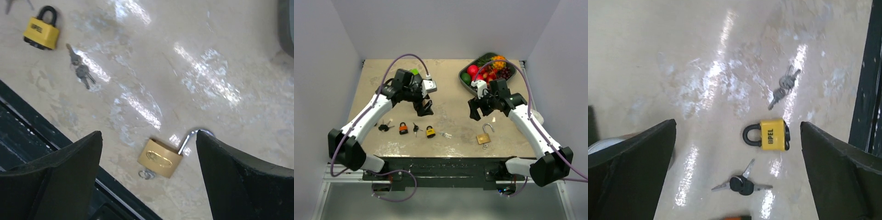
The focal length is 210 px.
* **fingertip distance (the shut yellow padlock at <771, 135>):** 176 mm.
